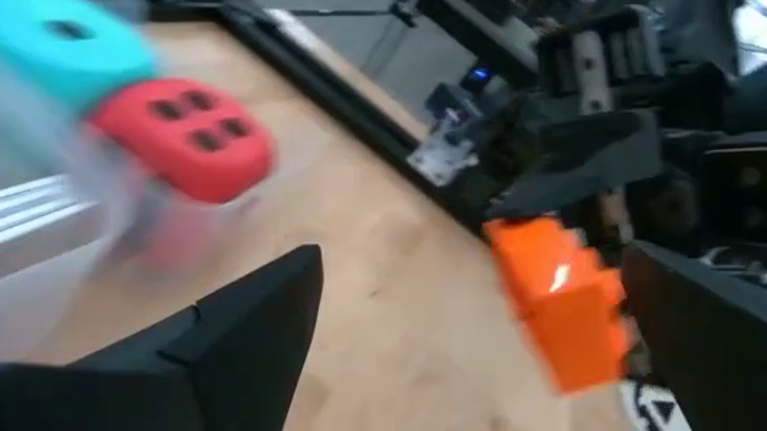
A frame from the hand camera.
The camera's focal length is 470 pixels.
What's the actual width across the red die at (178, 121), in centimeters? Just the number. 8.0
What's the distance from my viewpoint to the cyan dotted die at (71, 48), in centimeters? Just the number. 23.2
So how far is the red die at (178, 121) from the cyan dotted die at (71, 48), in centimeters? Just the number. 6.3
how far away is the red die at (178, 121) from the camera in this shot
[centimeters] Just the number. 23.9
